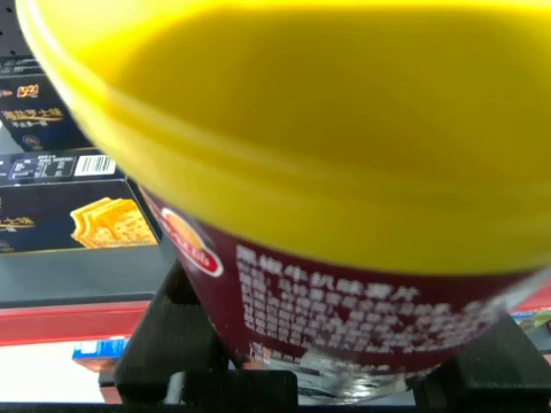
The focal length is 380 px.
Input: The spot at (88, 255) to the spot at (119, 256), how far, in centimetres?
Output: 3.0 centimetres.
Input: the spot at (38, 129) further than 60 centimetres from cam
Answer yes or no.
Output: No.
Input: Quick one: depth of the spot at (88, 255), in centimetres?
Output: 36.6 centimetres.
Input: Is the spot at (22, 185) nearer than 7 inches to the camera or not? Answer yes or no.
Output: No.
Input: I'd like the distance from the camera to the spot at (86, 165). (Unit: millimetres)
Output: 294 millimetres.
